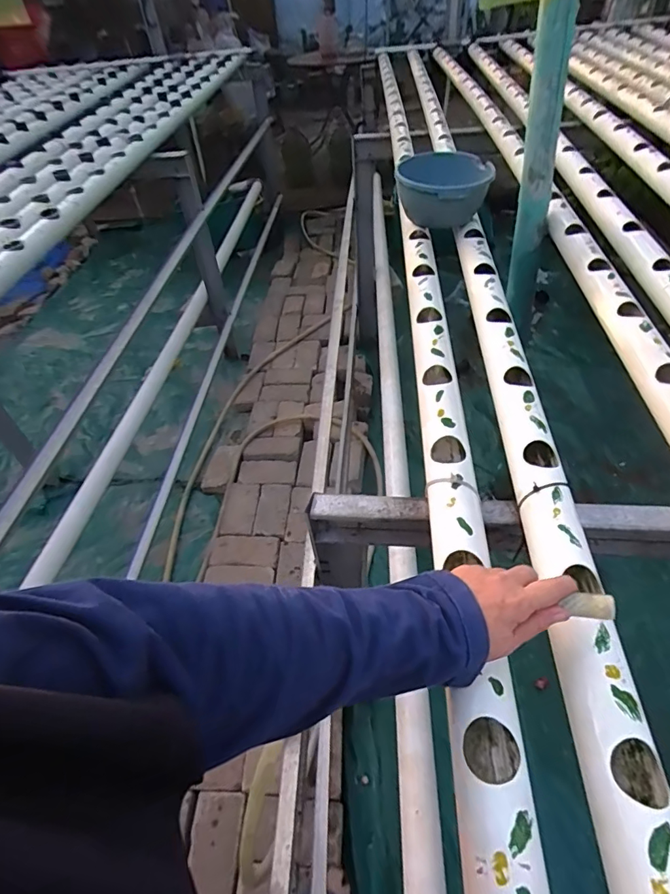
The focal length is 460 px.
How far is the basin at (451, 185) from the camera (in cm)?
98.6
